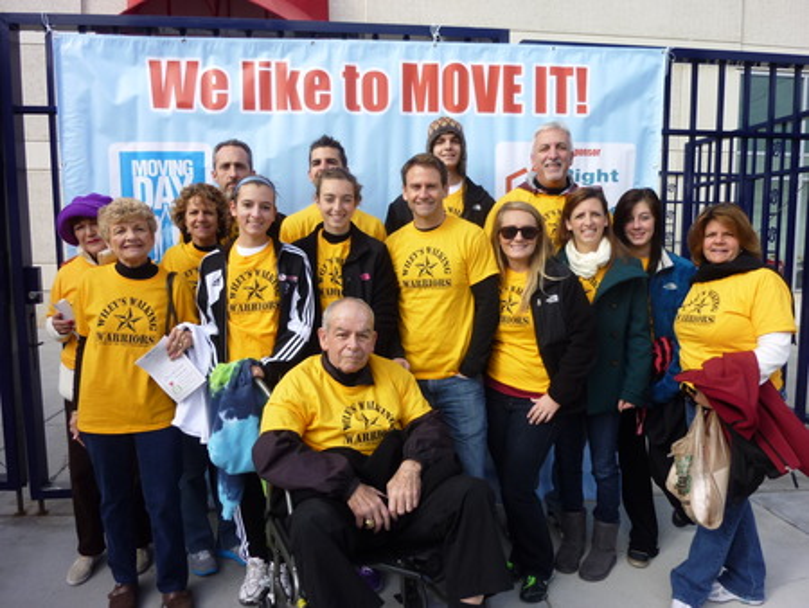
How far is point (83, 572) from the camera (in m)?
2.51
